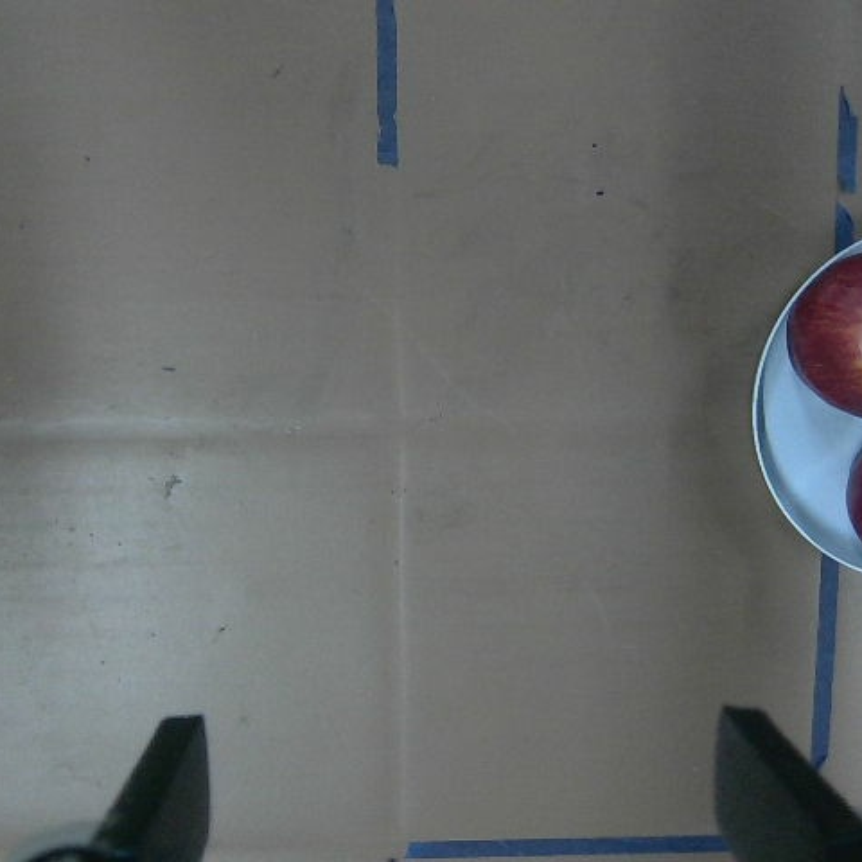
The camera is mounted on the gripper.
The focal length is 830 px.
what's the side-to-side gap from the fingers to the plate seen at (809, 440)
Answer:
The off-center distance of the plate from the gripper centerline is 20.0 cm to the right.
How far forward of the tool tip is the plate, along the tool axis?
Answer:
The axial distance from the jaws to the plate is 27.7 cm.
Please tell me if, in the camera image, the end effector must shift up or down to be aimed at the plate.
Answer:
The gripper, to aim squarely at the plate, must move in the image up.
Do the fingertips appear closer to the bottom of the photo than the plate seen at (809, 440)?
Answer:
Yes.
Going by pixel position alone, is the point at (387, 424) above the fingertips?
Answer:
Yes.
